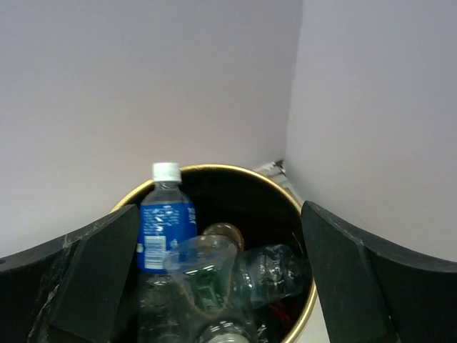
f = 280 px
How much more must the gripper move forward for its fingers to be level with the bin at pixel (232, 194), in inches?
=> Roughly 5.0 inches ahead of the tips.
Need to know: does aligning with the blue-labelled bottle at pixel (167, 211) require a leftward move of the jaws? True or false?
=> true
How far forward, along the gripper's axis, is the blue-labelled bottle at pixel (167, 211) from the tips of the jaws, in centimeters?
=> The blue-labelled bottle at pixel (167, 211): 7.4 centimeters.
